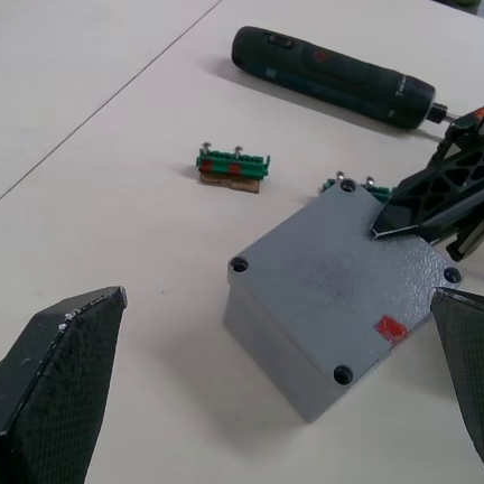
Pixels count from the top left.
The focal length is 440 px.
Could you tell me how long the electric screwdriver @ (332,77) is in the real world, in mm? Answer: 172 millimeters
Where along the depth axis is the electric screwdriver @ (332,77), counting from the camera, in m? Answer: 0.360 meters
